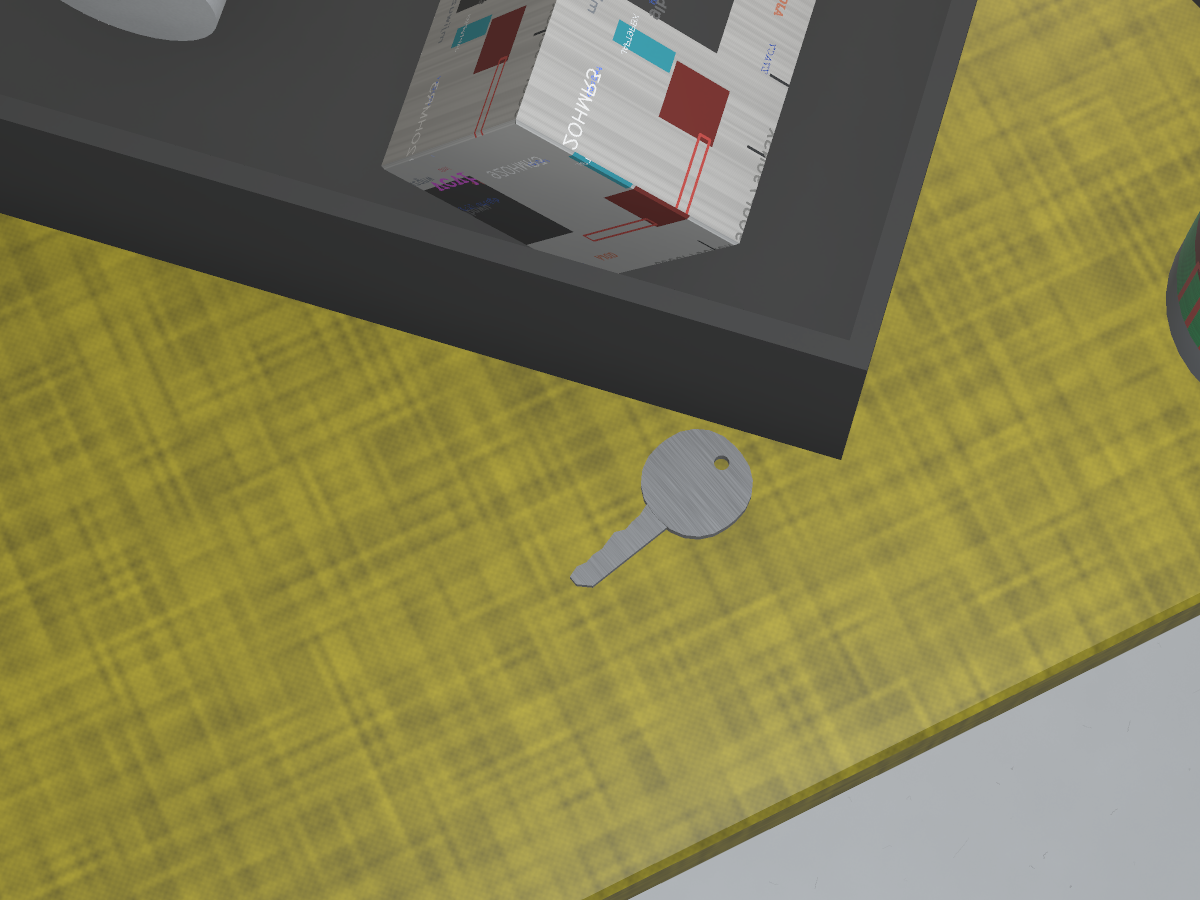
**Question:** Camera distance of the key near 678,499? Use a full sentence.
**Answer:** From the lens, the key near 678,499 is about 72.1 cm away.

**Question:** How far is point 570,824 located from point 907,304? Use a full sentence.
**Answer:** The direct distance between point 570,824 and point 907,304 works out to 16.5 cm.

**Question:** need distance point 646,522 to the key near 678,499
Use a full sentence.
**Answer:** Point 646,522 and the key near 678,499 sit about 1.0 cm from each other.

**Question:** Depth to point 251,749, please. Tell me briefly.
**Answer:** Point 251,749 has a depth from the camera of 70.6 cm.

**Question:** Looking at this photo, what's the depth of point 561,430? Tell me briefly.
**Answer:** The camera's distance to point 561,430 comes out to 73.0 cm.

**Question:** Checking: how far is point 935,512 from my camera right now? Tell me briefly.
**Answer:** The camera depth at point 935,512 is 72.4 cm.

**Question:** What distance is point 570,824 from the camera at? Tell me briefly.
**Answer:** Judging by eye, point 570,824 is 70.1 cm from the camera.

